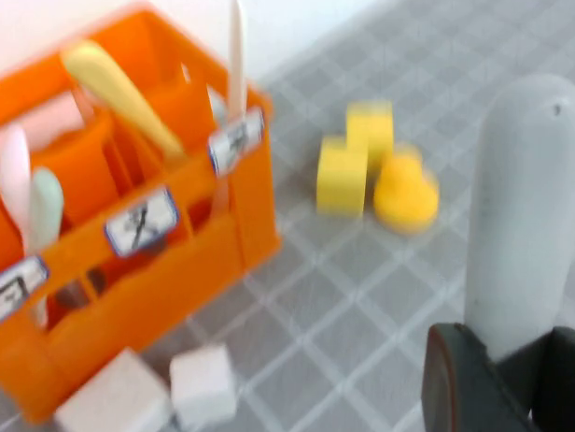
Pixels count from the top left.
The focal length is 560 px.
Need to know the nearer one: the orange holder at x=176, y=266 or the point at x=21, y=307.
point at x=21, y=307
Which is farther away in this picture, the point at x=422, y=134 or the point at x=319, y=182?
point at x=422, y=134
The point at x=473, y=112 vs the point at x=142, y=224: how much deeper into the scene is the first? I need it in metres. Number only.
0.234
